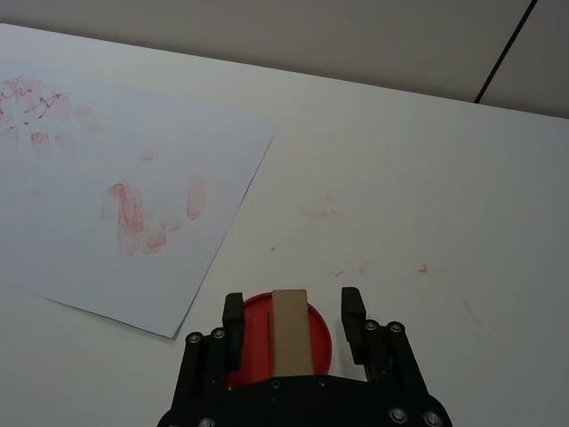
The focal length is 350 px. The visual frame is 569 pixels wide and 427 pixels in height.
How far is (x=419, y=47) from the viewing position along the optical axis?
0.324 m

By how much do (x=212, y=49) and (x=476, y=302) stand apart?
0.360 m

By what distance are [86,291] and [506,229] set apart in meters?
0.303

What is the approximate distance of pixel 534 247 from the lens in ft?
0.829

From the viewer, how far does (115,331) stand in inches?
8.57

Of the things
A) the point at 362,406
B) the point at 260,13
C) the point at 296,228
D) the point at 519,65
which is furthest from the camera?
the point at 260,13

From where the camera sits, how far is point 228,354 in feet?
0.456

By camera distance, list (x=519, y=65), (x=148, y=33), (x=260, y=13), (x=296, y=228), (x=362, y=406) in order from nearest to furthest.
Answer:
(x=362, y=406), (x=296, y=228), (x=519, y=65), (x=260, y=13), (x=148, y=33)

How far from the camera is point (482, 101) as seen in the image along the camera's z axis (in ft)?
1.124

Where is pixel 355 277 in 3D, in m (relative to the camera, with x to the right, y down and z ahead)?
(0.049, 0.044, 0.238)

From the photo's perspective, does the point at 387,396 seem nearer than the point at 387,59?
Yes

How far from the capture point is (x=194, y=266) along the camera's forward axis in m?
0.243

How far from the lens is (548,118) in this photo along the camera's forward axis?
0.330 m

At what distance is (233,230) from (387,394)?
0.571 ft

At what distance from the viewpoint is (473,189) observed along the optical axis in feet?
0.928

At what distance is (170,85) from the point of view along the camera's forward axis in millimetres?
356

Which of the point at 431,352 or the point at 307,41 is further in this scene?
the point at 307,41

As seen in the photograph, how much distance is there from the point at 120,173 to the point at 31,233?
0.077 metres

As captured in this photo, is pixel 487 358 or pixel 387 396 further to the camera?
pixel 487 358

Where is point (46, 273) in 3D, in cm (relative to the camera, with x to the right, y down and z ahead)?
(-16.3, 4.1, 23.9)

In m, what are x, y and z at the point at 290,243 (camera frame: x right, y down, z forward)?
(0.006, 0.021, 0.254)

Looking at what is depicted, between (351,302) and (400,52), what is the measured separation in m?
0.269

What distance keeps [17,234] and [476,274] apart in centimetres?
33.2
